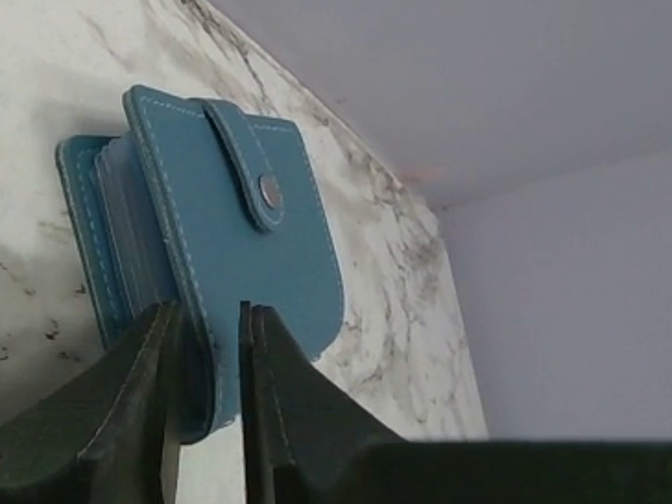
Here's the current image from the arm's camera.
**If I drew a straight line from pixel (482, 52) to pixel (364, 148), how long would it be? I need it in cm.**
9.1

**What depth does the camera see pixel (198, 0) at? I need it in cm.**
24.9

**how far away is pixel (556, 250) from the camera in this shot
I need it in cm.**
60.1

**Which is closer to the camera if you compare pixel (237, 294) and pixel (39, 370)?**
pixel (39, 370)

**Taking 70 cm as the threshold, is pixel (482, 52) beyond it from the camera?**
no

